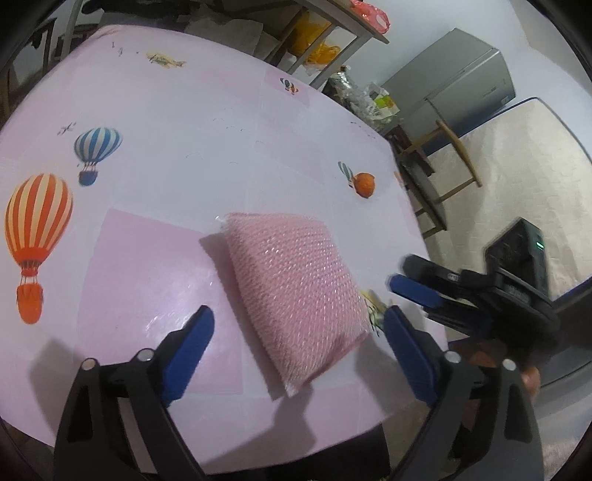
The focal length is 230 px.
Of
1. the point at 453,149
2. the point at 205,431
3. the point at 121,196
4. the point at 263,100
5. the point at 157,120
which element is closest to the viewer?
the point at 205,431

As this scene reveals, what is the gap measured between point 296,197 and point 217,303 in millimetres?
130

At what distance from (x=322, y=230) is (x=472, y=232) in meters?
1.569

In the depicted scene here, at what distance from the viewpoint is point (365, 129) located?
0.463 m

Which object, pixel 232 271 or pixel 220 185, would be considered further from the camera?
pixel 220 185

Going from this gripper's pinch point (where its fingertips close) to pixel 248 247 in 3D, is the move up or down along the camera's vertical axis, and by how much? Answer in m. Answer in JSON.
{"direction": "up", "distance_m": 0.036}

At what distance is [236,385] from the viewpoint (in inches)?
4.41

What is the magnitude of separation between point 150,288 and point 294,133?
25.2cm

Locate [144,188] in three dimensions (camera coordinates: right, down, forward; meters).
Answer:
(-0.104, -0.041, 0.127)

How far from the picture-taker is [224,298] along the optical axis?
0.133 metres

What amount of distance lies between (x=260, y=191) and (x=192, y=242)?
0.081 m

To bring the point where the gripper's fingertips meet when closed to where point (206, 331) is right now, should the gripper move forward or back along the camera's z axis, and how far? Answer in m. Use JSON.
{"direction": "back", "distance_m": 0.032}

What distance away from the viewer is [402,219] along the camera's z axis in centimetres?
36.9

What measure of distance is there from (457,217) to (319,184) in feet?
5.074

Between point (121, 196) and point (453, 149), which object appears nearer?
point (121, 196)

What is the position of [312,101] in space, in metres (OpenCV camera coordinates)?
(0.032, -0.283, 0.368)

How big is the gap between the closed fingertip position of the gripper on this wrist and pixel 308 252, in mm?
39

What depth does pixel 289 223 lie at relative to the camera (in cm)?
15.3

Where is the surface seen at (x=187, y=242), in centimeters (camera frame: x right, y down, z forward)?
(-6.9, -0.4, 13.3)

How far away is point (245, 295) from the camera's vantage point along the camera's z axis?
127 mm

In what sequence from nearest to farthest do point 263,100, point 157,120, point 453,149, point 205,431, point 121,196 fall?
1. point 205,431
2. point 121,196
3. point 157,120
4. point 263,100
5. point 453,149

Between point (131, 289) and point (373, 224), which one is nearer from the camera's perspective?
point (131, 289)

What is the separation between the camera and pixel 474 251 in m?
1.169

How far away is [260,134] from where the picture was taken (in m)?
0.228

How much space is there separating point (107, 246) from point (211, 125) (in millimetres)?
153

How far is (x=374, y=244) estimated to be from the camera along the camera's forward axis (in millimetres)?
270

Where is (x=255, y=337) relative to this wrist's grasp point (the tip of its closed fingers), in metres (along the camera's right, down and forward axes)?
(-0.025, 0.020, 0.003)
